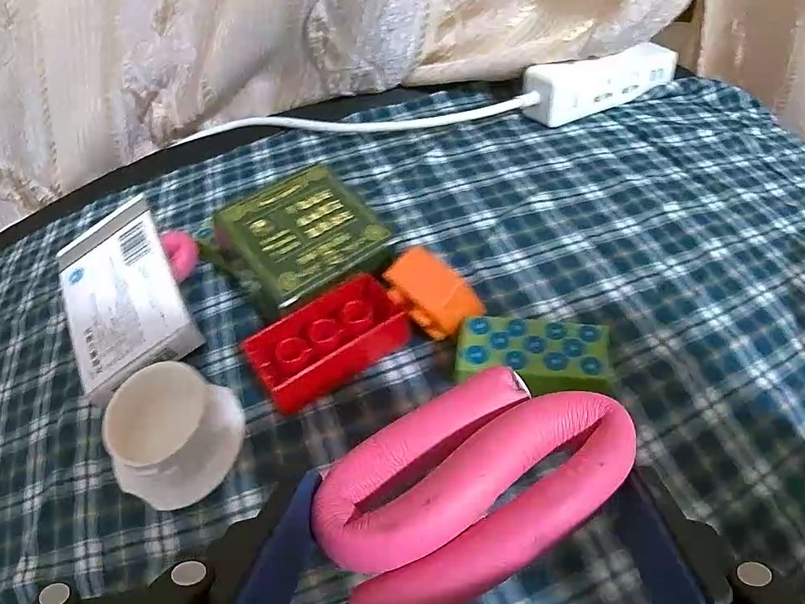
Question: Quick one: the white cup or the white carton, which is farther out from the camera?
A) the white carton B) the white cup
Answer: A)

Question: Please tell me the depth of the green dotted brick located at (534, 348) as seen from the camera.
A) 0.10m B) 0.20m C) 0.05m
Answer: B)

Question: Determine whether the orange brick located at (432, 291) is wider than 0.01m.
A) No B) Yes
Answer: B)

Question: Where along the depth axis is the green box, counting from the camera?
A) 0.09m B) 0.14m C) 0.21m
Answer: C)

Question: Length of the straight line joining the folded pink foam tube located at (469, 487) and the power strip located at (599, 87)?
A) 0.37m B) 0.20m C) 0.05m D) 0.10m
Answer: A)

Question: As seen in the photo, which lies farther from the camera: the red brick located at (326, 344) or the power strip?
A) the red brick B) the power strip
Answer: B)

